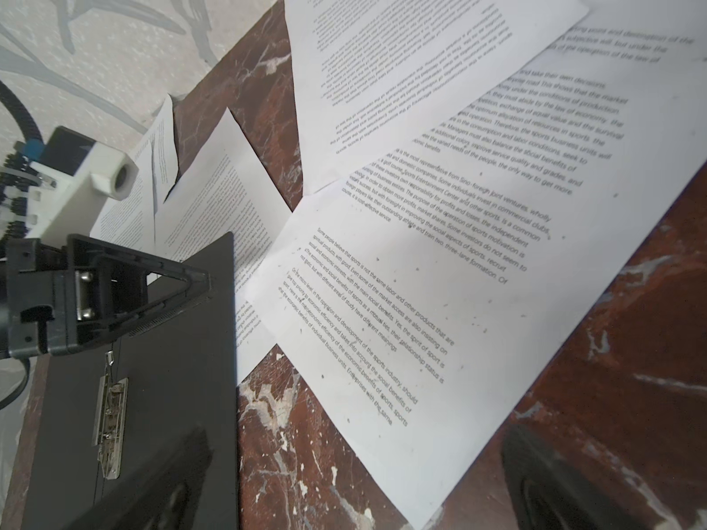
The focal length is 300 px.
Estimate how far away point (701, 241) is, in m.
0.13
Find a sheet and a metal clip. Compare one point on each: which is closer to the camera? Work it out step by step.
Sheet: at (431, 274), depth ≈ 18.7 cm
Metal clip: at (110, 392), depth ≈ 37.2 cm
Compare the depths: 18.7 < 37.2
Closer to the camera: sheet
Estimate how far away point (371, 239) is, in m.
0.22
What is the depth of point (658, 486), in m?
0.12
